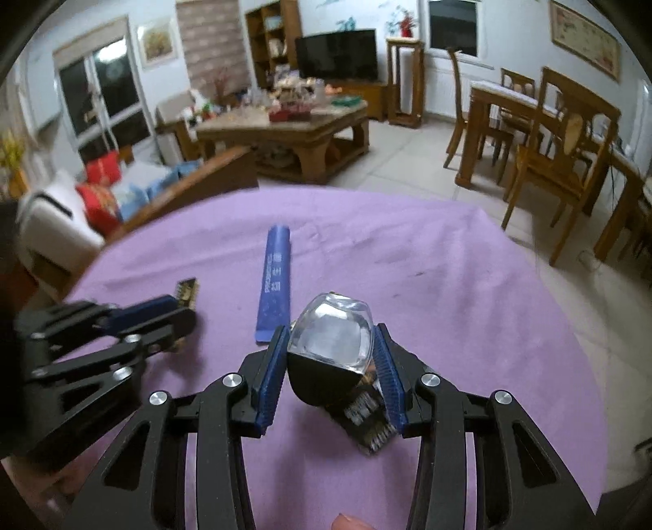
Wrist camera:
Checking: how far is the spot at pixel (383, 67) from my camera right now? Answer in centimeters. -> About 223 centimetres
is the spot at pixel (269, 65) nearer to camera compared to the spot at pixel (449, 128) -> Nope
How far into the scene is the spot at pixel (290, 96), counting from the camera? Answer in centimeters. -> About 170 centimetres
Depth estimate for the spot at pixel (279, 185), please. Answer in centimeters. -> About 167 centimetres
